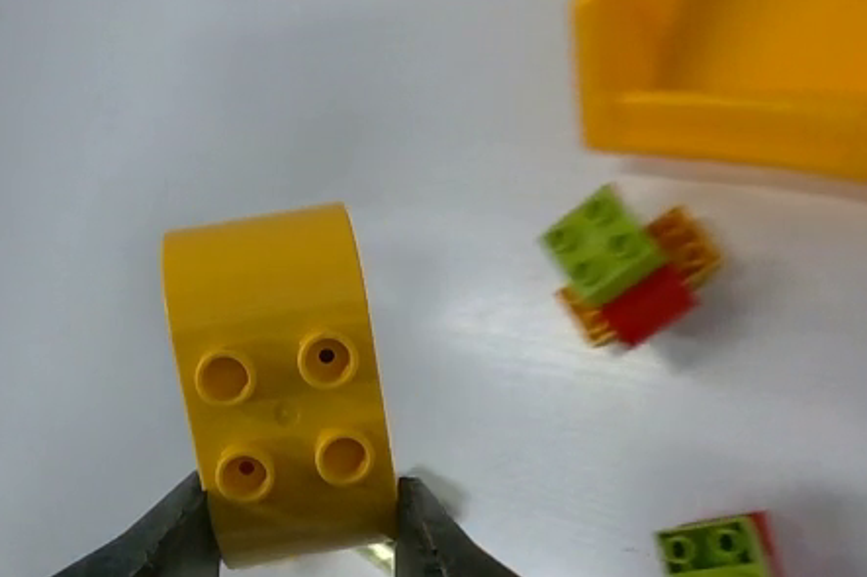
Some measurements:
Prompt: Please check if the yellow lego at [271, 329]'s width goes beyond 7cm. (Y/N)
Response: N

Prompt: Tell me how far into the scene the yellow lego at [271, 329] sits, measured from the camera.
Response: 12.7cm

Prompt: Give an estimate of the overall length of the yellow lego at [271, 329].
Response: 5.9cm

